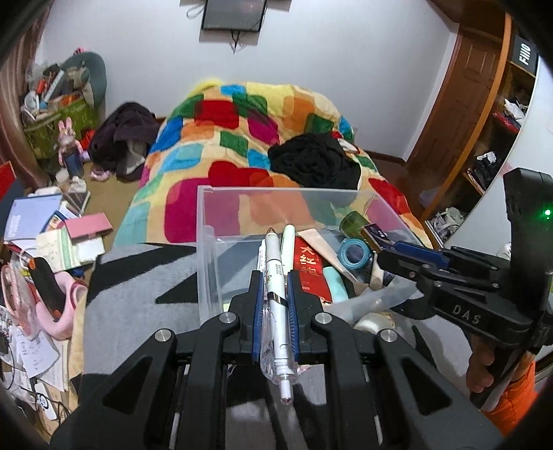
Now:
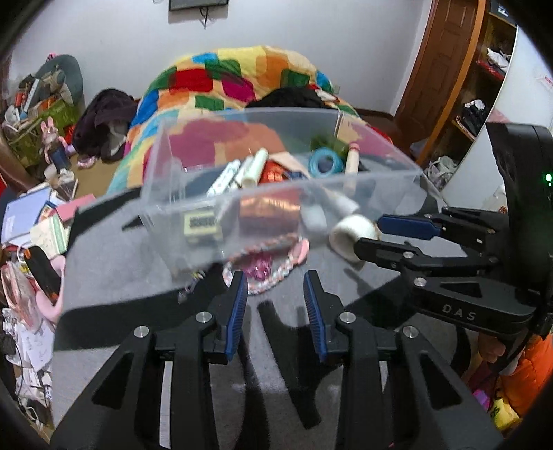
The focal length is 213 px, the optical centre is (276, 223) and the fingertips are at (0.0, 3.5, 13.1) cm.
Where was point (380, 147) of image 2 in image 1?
[402, 231]
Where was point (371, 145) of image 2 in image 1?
[394, 228]
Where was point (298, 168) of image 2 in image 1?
[325, 249]
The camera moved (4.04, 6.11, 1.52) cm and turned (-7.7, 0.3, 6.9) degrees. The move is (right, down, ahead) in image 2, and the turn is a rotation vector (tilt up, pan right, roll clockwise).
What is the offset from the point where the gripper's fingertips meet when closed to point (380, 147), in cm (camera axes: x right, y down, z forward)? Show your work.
Match in image 1: (402, 231)
Lens distortion: too large to triangulate
Depth by eye ≈ 23.0 cm
Right of the camera ≈ 12.9 cm
Down from the camera ≈ -9.4 cm
Offset = (right, down, depth) − fingertips = (12.9, -9.4, 23.0) − (0.0, 3.5, 13.1) = (12.9, -12.9, 9.9) cm
If I closed now, would that point be between the fingertips? no
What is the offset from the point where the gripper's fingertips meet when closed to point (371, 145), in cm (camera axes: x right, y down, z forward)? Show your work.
Match in image 1: (394, 228)
Lens distortion: too large to triangulate
Depth by eye ≈ 24.5 cm
Right of the camera ≈ 12.3 cm
Down from the camera ≈ -10.1 cm
Offset = (right, down, depth) − fingertips = (12.3, -10.1, 24.5) − (0.0, 3.5, 13.1) = (12.3, -13.6, 11.4) cm
If I closed now, would that point be between the fingertips? no
